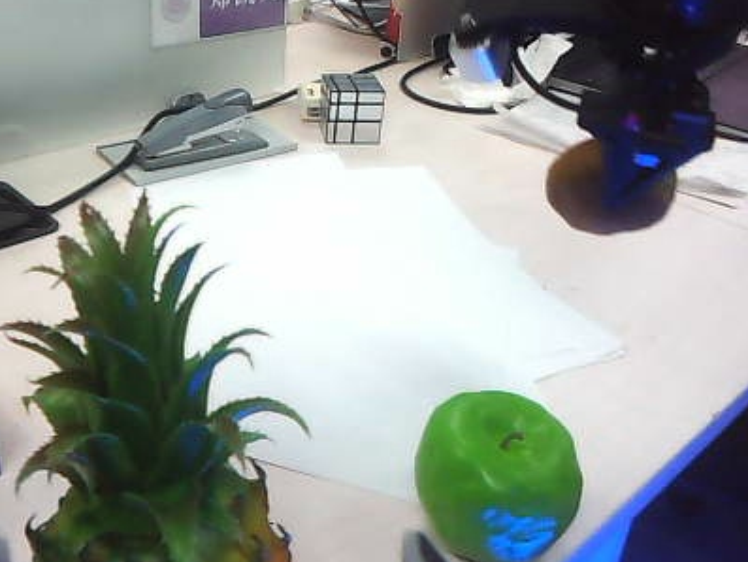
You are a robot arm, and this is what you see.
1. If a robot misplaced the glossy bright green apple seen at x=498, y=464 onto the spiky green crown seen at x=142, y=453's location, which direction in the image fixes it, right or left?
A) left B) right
B)
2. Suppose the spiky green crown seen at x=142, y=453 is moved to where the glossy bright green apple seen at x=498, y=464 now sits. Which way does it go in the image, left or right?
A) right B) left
A)
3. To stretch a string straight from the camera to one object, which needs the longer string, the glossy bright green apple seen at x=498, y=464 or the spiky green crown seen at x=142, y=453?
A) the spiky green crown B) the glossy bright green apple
B)
